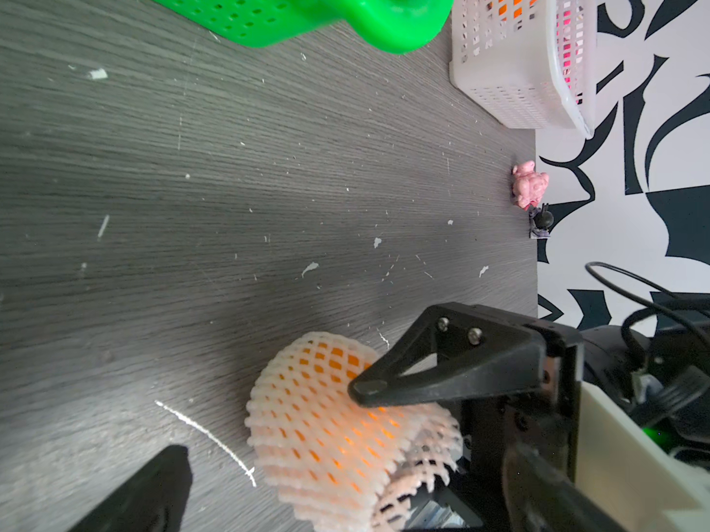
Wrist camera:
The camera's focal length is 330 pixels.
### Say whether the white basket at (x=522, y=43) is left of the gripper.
no

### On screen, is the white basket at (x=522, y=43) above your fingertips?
yes

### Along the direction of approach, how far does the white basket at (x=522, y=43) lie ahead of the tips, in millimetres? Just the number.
278

